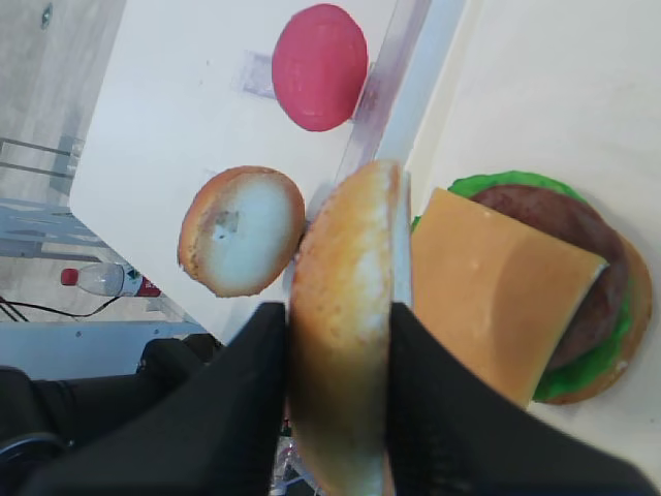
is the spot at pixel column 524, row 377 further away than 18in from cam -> No
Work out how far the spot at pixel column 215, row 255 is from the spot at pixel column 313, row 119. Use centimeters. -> 11.3
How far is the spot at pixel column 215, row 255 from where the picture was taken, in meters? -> 0.331
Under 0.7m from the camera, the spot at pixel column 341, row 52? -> Yes
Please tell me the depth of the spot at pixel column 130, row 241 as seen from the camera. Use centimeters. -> 56.2
